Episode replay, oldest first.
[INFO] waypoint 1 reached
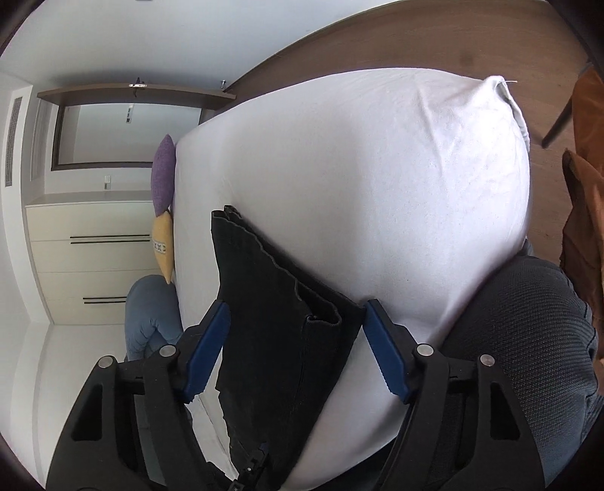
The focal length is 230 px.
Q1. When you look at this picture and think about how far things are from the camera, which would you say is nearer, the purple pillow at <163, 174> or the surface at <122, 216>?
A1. the purple pillow at <163, 174>

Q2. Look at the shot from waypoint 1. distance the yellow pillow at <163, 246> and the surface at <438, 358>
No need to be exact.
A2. 4 feet

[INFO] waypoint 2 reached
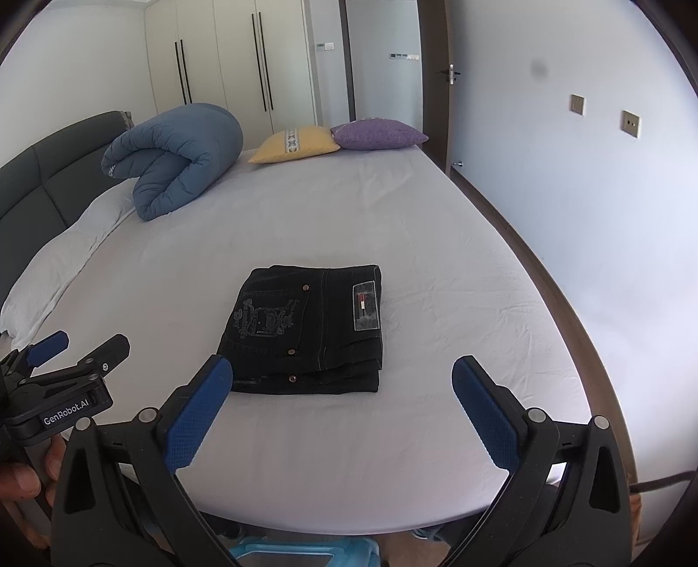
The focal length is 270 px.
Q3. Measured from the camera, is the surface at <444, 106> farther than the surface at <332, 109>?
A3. no

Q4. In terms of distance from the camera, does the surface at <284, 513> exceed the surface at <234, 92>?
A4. no

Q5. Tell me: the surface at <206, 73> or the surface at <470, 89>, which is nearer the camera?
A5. the surface at <470, 89>

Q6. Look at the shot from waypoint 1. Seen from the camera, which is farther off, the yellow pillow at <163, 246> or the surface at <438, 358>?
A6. the yellow pillow at <163, 246>

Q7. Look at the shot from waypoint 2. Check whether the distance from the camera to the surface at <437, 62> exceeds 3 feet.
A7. yes

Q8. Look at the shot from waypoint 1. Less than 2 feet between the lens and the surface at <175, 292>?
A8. no

